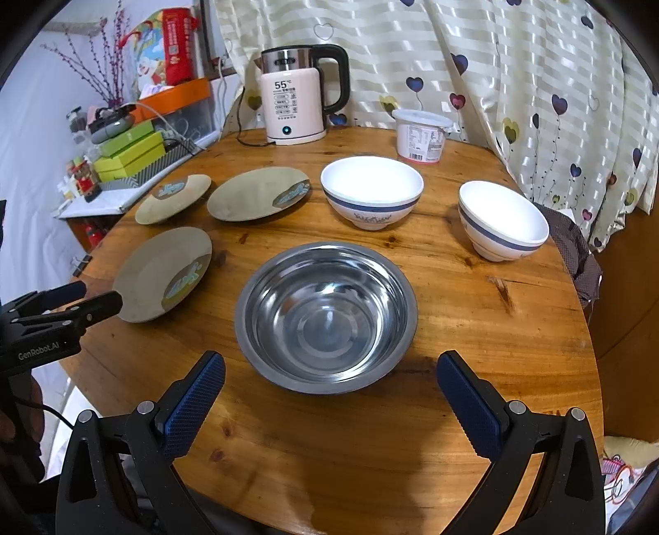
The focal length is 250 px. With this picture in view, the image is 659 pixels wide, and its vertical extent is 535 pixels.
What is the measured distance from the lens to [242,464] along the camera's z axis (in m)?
0.134

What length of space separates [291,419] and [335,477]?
0.173 feet

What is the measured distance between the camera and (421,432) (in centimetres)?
14.4

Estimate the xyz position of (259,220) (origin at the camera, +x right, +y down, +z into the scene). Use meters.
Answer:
(-0.090, -0.076, 0.312)

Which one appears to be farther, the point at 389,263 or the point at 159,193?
the point at 159,193

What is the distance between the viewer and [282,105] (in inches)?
17.26

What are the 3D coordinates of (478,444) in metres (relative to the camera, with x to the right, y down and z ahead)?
(0.050, 0.056, 0.061)

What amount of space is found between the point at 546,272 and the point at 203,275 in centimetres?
39.8

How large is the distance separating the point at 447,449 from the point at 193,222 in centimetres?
39.4

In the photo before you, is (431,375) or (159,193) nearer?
(431,375)

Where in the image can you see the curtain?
[515,74]

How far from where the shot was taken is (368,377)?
0.137 m

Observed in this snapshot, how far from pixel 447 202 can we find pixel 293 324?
27.8 cm

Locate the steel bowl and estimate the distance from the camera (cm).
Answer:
(325, 317), 20.8 cm

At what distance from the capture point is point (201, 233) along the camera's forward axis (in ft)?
0.928

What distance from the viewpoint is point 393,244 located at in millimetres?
268

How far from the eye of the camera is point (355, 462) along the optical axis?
0.134 meters

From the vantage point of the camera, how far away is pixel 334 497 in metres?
0.118

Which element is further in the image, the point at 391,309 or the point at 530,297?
the point at 530,297
